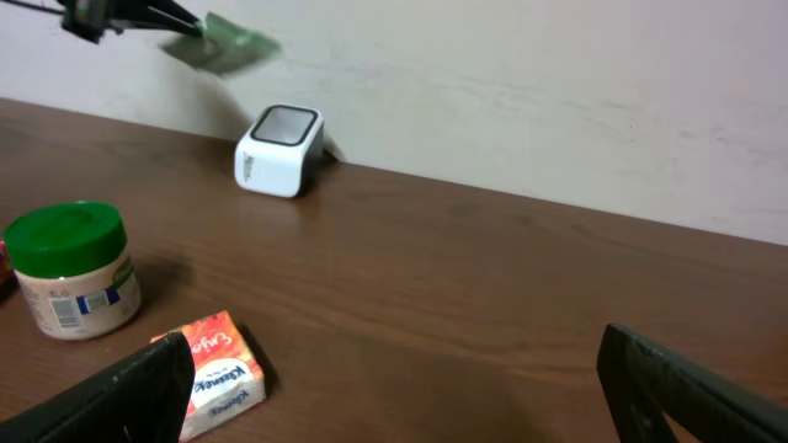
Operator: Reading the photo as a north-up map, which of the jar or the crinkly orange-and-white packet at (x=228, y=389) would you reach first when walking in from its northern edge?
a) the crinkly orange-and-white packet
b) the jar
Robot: b)
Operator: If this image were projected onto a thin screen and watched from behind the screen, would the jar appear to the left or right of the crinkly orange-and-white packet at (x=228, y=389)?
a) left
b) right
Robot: b)
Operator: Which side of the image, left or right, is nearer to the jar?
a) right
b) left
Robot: b)
